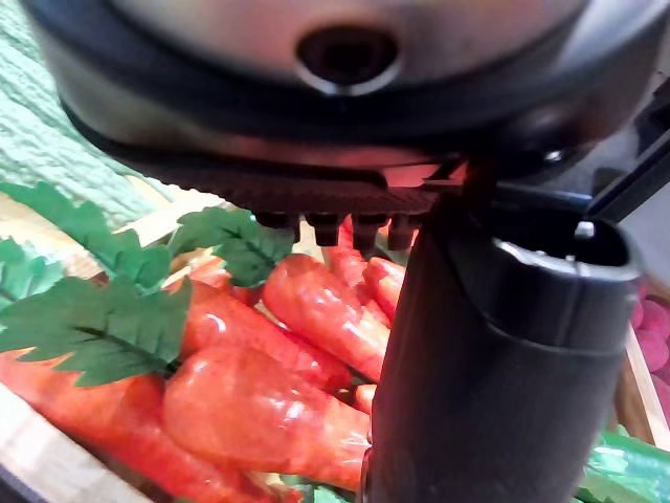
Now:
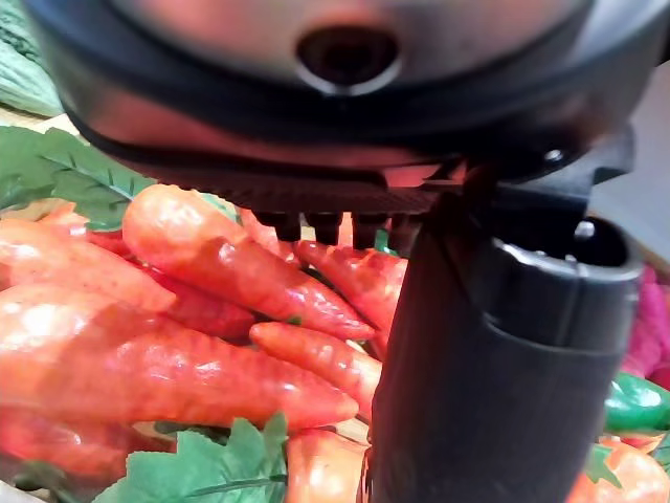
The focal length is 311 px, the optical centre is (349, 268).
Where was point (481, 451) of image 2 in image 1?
on the gripper
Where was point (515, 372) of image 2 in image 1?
on the gripper
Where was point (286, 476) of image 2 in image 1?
out of view
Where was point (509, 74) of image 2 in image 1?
on the gripper
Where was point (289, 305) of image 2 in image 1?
hidden
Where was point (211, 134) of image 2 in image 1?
on the gripper
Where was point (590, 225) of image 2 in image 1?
on the gripper
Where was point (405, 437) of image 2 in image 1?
on the gripper
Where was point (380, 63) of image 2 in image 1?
on the gripper
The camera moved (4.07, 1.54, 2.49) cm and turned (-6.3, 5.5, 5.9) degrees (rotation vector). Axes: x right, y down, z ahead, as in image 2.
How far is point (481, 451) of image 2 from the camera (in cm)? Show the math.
In image 1: it moves with the camera, so can't triangulate
Depth by eye ~ 5.6 cm
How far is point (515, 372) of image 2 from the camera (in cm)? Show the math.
In image 1: it moves with the camera, so can't triangulate
Depth by eye ~ 4.9 cm
